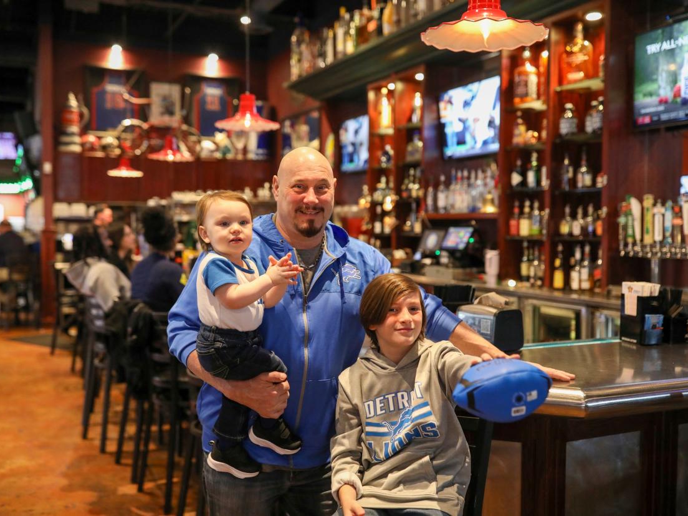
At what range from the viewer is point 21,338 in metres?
9.30

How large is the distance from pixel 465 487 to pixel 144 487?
2838 mm

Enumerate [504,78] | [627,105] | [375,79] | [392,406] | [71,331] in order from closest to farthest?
[392,406], [627,105], [504,78], [375,79], [71,331]

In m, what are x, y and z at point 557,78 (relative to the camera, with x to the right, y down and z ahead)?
(1.48, -1.25, 4.92)

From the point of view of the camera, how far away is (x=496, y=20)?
2.71 m

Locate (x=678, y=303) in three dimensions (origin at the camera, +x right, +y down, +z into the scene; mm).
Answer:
(1323, 181, 2803)

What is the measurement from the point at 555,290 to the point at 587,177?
2.64ft

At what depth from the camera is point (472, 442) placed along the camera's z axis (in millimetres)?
2257

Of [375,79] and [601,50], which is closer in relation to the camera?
[601,50]

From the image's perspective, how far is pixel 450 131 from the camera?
6.36 meters

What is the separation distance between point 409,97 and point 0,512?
4907 mm

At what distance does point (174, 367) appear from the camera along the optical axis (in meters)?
3.56

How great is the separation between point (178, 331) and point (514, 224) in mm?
3917

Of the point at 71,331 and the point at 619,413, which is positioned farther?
the point at 71,331

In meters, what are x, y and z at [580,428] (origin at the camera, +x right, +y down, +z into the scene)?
(0.72, 0.52, 2.16)

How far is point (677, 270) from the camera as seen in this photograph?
453cm

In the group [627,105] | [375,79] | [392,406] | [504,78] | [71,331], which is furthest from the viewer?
[71,331]

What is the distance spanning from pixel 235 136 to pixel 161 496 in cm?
738

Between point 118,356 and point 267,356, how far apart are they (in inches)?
123

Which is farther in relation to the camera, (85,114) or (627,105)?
(85,114)

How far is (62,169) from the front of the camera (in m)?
10.0

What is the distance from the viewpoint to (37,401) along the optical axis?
19.8ft

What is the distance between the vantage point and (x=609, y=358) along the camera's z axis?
2492 mm
